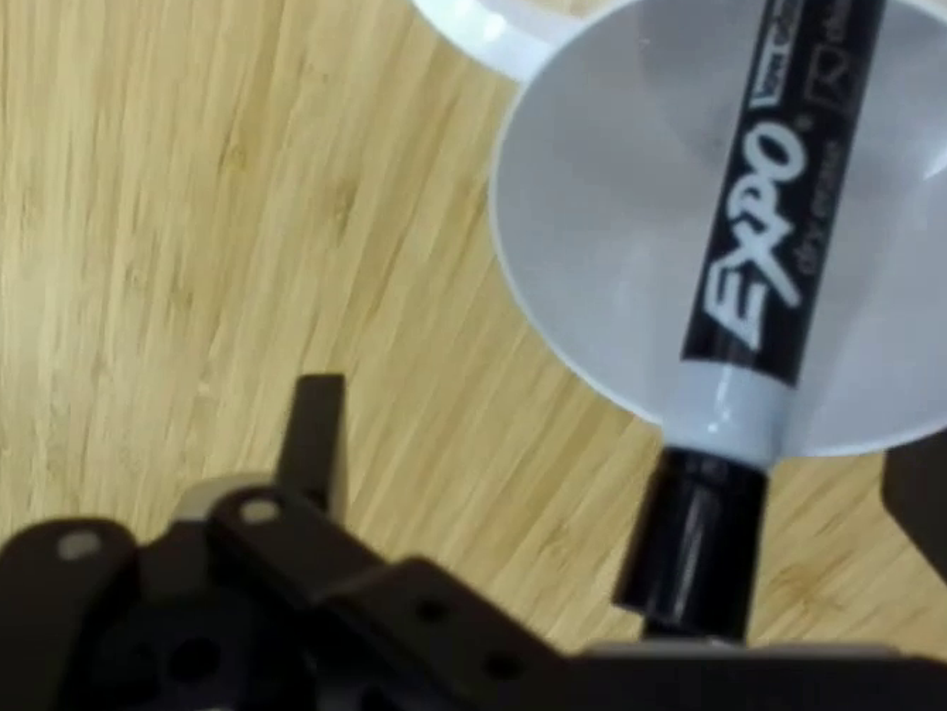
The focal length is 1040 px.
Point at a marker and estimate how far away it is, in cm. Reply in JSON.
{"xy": [690, 560], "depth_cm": 13.4}
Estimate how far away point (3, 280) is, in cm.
34.6
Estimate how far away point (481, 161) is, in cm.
24.2
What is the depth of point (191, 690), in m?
0.115
